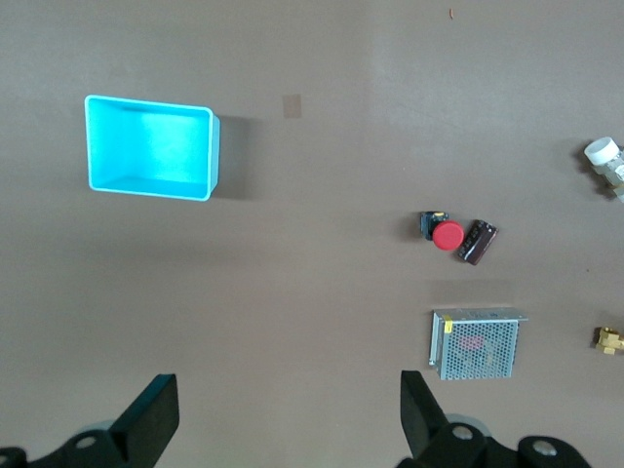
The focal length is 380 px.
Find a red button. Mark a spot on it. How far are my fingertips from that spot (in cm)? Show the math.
Where the fingertips would meet: pixel (291, 381), depth ≈ 16.4 cm
Red button: pixel (449, 231), depth ≈ 46.7 cm
Forward = object depth − fingertip depth = 46.7 − 16.4 = 30.3 cm
Right of the fingertips ≈ 17.7 cm
Down from the fingertips ≈ -7.1 cm
Total distance = √(forward² + right² + down²) = √(30.3² + 17.7² + (-7.1)²) = 35.8 cm
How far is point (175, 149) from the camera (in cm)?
50.6
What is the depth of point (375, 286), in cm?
56.6
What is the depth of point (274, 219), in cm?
53.5
